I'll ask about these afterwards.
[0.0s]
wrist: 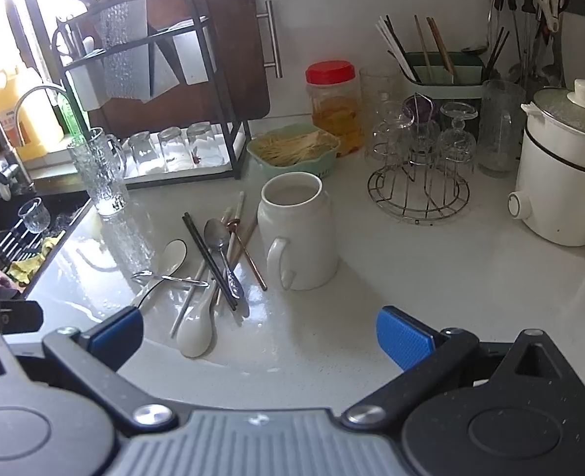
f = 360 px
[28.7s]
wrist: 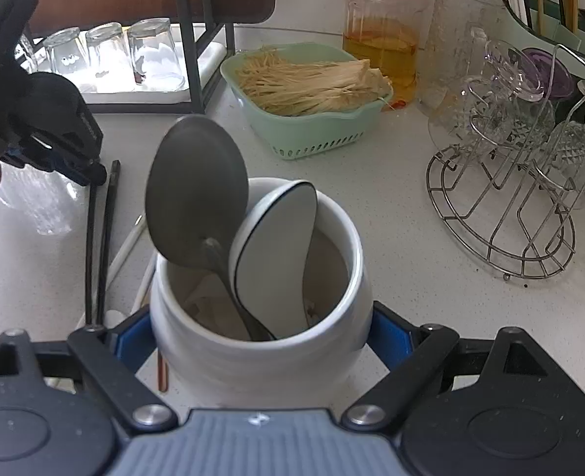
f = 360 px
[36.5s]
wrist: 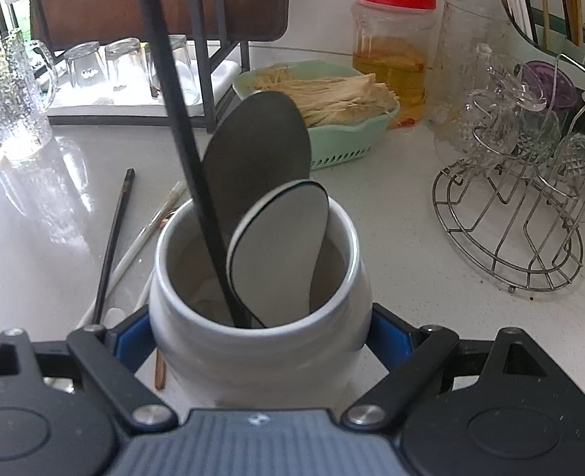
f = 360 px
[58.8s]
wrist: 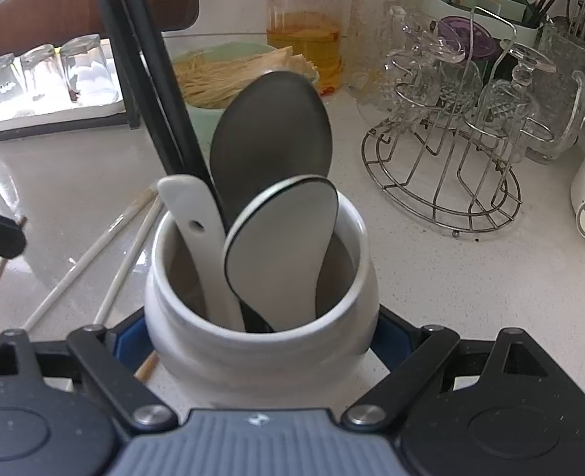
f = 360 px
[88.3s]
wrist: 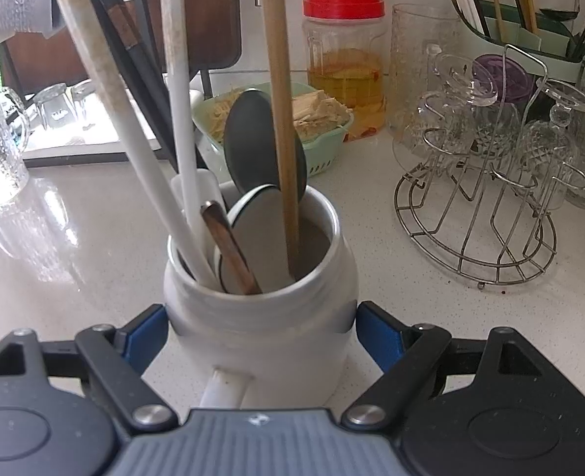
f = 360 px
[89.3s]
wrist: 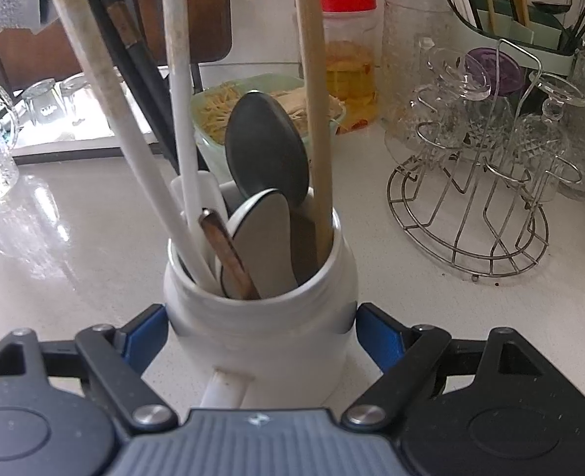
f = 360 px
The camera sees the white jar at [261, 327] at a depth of 10.7 cm.
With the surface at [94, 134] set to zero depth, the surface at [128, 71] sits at -30.4 cm.
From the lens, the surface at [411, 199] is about 32.2 cm away.
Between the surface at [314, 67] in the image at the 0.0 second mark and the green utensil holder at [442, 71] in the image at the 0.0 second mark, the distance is 23.6 cm.
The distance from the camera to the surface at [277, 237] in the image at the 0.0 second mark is 38.5 cm.
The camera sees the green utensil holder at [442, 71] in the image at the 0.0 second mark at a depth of 56.3 cm.
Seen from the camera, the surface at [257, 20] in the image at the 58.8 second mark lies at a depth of 41.9 cm.
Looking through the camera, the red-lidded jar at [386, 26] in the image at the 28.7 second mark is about 31.9 cm away.
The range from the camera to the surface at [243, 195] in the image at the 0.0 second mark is 60.5 cm.
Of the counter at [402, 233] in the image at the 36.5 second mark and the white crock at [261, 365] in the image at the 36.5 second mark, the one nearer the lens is the white crock.
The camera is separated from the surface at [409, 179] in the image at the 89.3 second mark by 34.4 cm.
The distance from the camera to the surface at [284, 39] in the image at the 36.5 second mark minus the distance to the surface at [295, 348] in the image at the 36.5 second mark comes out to 35.7 cm.
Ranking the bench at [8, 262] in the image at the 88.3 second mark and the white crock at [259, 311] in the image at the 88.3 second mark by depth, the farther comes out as the bench.
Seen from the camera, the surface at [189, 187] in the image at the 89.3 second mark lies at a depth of 10.0 cm.
